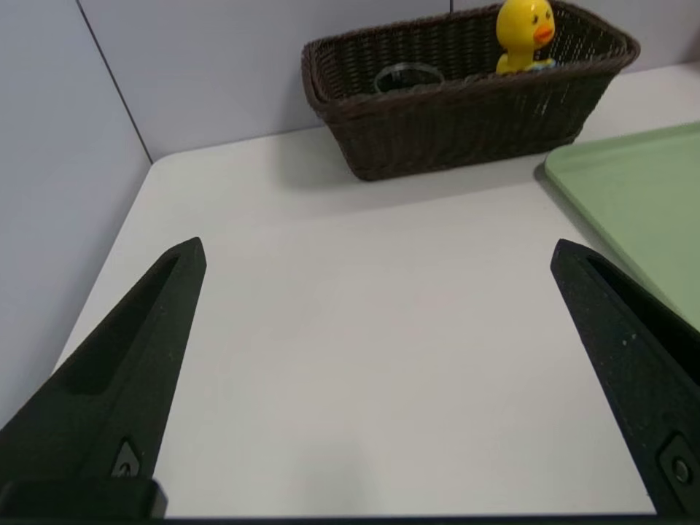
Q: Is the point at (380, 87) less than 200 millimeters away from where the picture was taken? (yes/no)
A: no
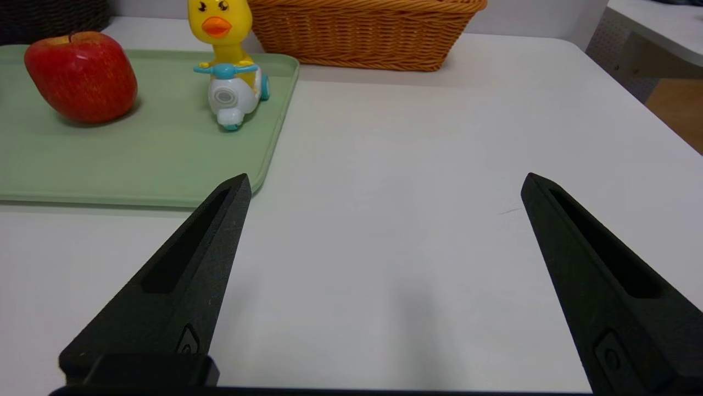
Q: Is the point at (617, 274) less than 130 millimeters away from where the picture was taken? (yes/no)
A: yes
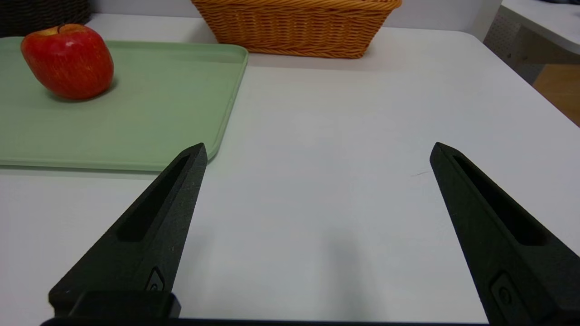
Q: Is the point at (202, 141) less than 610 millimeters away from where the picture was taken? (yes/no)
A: yes
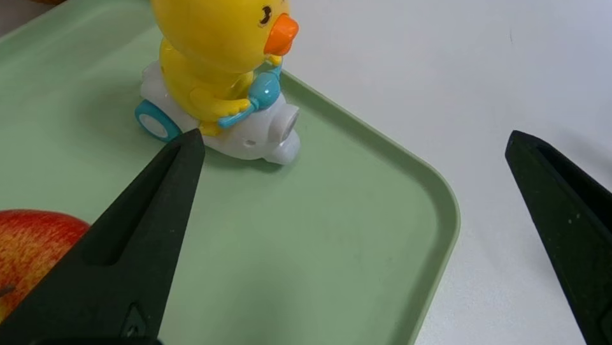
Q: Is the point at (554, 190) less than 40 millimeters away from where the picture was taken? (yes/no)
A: no
